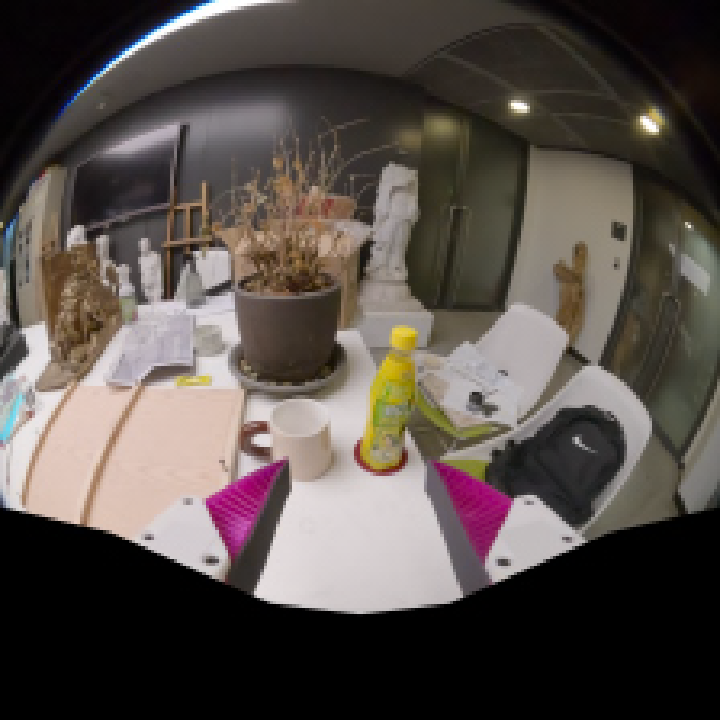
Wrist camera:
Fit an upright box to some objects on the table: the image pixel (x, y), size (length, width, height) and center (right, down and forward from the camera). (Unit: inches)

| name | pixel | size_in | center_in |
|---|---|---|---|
| white mug | [300, 432] | [4.9, 3.5, 3.6] | [-4.1, 4.7, 15.6] |

